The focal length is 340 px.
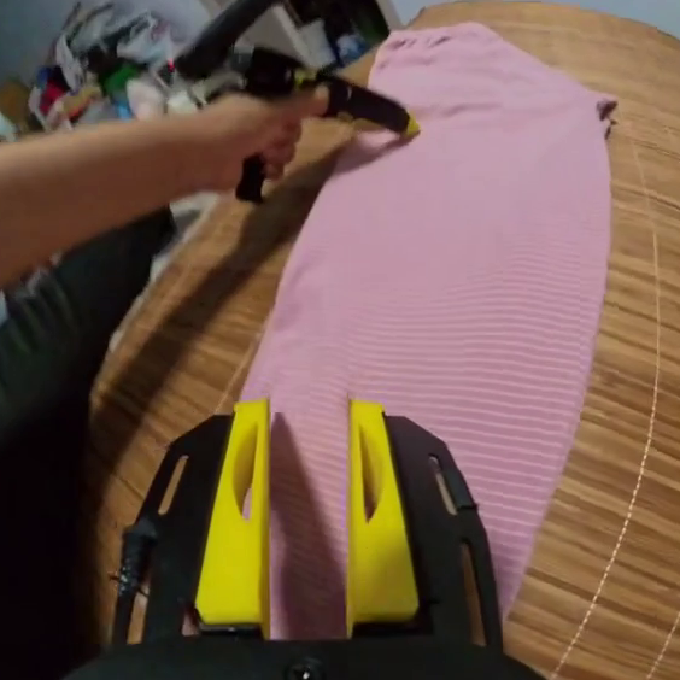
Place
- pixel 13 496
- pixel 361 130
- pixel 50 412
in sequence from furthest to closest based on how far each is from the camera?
1. pixel 361 130
2. pixel 50 412
3. pixel 13 496

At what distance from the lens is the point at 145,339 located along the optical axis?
0.313 meters

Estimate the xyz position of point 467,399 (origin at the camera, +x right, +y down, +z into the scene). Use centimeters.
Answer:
(6.7, 2.8, 16.8)

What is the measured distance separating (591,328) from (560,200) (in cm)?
10.4

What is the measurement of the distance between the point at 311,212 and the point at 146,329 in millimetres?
202

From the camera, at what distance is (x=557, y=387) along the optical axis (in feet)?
0.519

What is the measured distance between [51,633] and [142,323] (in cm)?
33.3

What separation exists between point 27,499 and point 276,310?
28.9cm

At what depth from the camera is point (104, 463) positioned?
0.253 meters

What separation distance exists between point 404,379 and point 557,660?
0.563 ft

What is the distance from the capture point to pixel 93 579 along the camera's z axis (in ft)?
0.639

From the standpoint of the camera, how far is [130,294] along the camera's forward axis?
16.47 inches

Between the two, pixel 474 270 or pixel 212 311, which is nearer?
pixel 474 270

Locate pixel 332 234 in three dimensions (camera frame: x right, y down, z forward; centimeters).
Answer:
(-0.6, -8.6, 27.3)

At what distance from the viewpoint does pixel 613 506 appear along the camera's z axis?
0.124m

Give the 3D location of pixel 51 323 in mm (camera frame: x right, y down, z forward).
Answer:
(-339, -40, 317)

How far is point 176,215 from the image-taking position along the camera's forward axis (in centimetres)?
56.6

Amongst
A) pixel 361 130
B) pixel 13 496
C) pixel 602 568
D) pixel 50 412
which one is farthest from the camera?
pixel 361 130

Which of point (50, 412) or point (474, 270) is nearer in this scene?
point (474, 270)

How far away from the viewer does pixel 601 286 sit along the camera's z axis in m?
0.179

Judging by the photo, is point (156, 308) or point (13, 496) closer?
point (13, 496)

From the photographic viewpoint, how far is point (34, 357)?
0.277 metres

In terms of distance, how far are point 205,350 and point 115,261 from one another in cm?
29.3
